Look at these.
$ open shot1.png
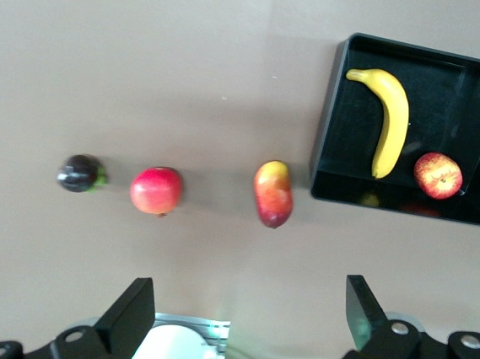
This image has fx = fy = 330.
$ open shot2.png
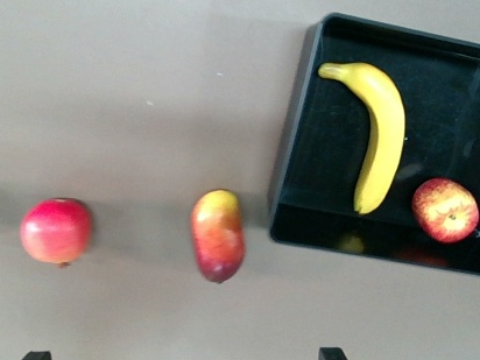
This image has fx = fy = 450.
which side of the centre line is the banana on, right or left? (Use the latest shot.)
right

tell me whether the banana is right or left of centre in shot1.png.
right

